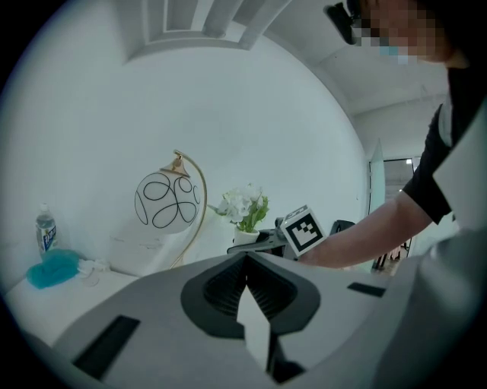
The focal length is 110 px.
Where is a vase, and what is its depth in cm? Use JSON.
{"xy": [242, 238], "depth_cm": 23.7}
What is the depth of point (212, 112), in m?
0.363
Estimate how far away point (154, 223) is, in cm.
16.0
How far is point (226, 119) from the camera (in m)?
0.386
